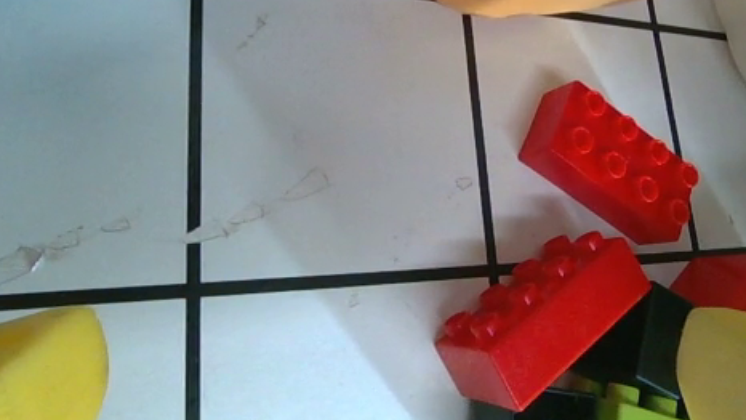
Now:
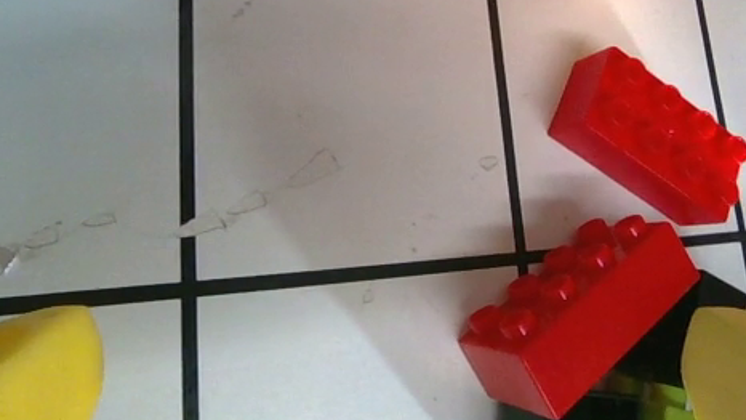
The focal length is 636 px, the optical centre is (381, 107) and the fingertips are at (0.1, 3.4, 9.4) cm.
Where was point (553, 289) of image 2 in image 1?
[519, 296]
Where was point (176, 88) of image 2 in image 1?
[186, 110]
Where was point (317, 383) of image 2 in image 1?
[306, 378]
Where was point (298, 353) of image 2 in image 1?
[290, 350]
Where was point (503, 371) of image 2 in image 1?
[473, 369]
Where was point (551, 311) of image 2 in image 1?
[517, 315]
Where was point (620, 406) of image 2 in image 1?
[578, 402]
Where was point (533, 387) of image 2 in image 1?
[500, 382]
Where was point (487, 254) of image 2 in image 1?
[461, 265]
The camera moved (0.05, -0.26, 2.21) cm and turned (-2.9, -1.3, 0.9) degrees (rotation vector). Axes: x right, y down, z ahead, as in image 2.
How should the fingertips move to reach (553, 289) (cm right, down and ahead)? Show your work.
Match in image 1: (519, 296)
Lens distortion: small
With the camera's turn undone = (519, 296) rotated by (2.9, 1.3, -0.9) degrees = (535, 260)
Parallax in y = 260 - 289 = -29 px
Pixels from centre = 260 - 107 = 153 px
Depth = (focal length × move down - pixels from centre × move ahead) / parallax = (636 × (-0.26) - 153 × 2.21) / (-29) = (-165.36 - 338.13) / (-29) = -503.49 / (-29) = 17.4 cm
Right of the camera = (x - centre x) × depth / focal length = (553 - 381) × 17.4 / 636 = 4.7 cm
Down from the camera = (y - centre y) × depth / focal length = (289 - 107) × 17.4 / 636 = 5.0 cm
From the fingertips = (right, down, depth) - fingertips = (4.7, 5.0, 17.4) - (0.1, 3.4, 9.4) = (4.6, 1.6, 8.0) cm
Between the fingers? no
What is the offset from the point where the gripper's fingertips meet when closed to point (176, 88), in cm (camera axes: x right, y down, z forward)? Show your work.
Match in image 1: (186, 110)
Lens distortion: small
With the camera's turn undone = (186, 110) rotated by (2.9, 1.3, -0.9) degrees = (201, 81)
Parallax in x = 201 - 176 = 25 px
Pixels from centre = 201 - 381 = -180 px
Depth = (focal length × move right - pixels from centre × move ahead) / parallax = (636 × 0.05 - (-180) × 2.21) / 25 = (31.8 - (-397.8)) / 25 = 429.6 / 25 = 17.2 cm
Right of the camera = (x - centre x) × depth / focal length = (176 - 381) × 17.2 / 636 = -5.5 cm
Down from the camera = (y - centre y) × depth / focal length = (88 - 107) × 17.2 / 636 = -0.5 cm
From the fingertips = (right, down, depth) - fingertips = (-5.5, -0.5, 17.2) - (0.1, 3.4, 9.4) = (-5.6, -3.9, 7.8) cm
Between the fingers? no
